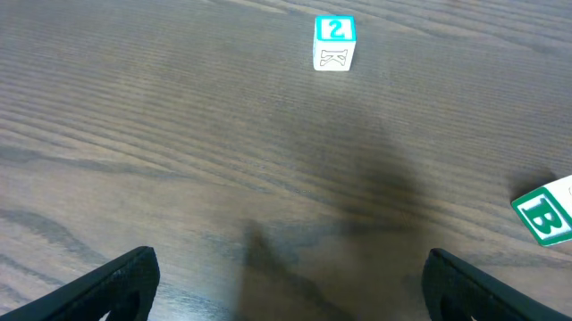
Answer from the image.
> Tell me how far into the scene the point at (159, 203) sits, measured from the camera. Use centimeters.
18.6
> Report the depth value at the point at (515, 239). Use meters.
0.174
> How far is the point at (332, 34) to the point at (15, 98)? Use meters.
0.252
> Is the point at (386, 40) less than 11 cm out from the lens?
No
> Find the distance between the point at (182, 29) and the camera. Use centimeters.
26.2
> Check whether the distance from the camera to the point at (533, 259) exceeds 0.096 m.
Yes
